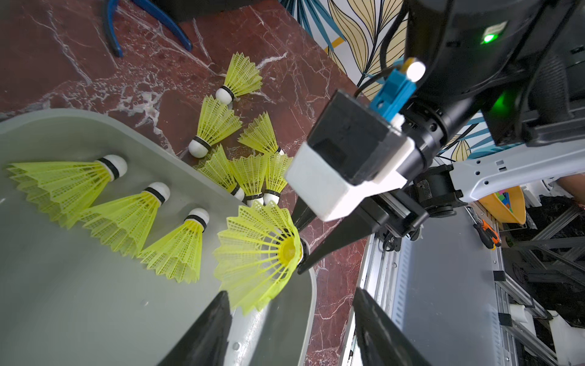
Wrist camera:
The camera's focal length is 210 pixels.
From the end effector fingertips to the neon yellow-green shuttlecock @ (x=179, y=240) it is 183 mm.
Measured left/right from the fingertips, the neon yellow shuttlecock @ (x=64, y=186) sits 207 mm to the left.
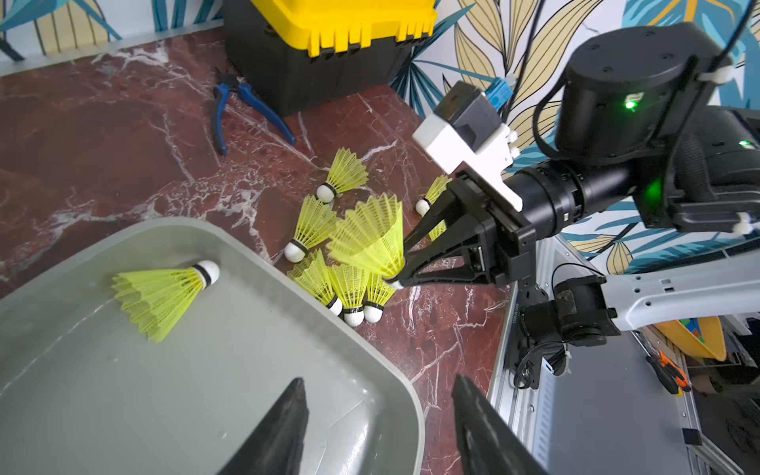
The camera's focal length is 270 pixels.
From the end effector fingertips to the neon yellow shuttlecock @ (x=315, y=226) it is 268 mm.
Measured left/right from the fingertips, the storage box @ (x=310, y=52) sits 87 mm to the left.
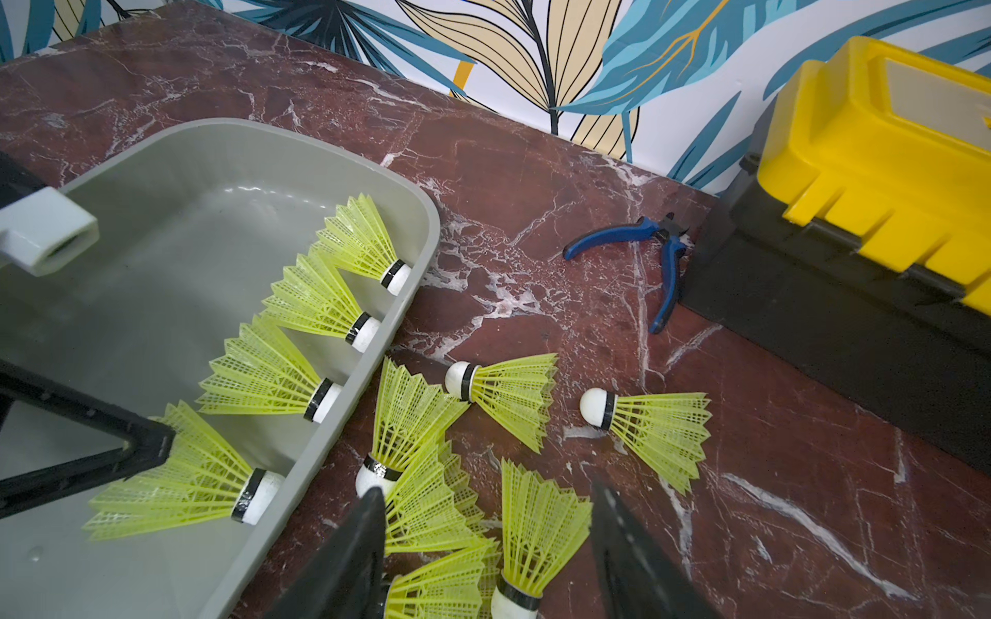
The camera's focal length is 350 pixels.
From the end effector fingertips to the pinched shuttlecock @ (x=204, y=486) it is 185 mm.
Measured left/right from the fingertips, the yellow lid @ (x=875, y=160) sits 217 mm to the right.
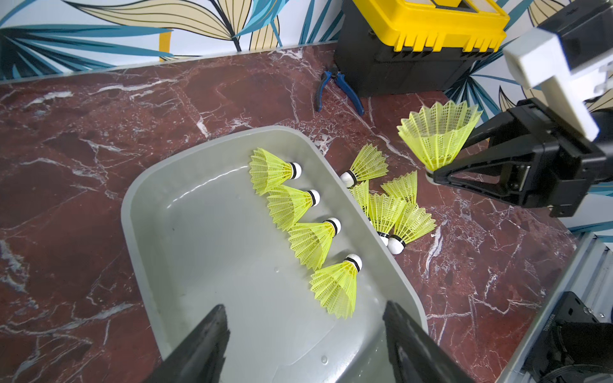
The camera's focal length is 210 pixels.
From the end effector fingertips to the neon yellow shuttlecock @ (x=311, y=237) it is 200 mm.
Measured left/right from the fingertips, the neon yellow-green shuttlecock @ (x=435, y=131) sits 134 mm to the right.
